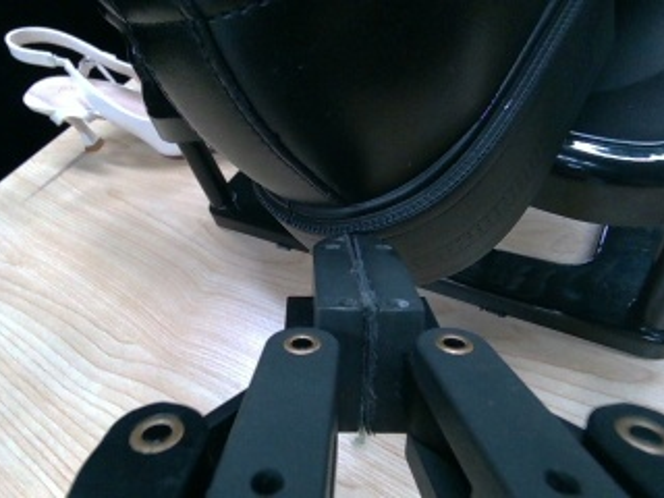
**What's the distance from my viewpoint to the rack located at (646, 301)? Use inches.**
Looks like 6.9 inches.

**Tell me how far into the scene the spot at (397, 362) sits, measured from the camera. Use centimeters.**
Around 8.1 centimeters.

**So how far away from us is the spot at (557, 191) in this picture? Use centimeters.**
13.3 centimeters, roughly.

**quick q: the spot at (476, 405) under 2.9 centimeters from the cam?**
No.

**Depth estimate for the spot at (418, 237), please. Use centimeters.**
The depth is 11.7 centimeters.

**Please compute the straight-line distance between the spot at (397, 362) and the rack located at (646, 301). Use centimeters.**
Approximately 14.5 centimeters.

